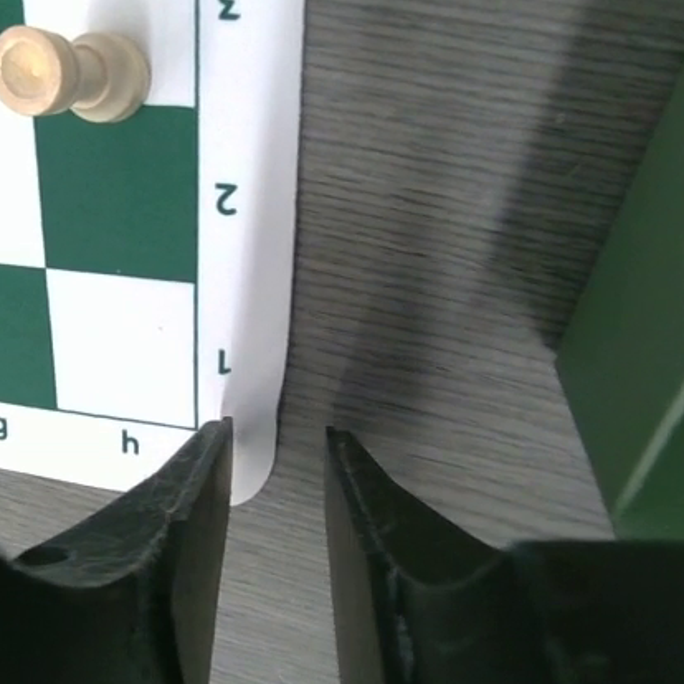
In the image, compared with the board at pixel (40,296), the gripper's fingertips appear lower.
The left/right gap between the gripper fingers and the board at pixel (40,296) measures 2.2 inches left.
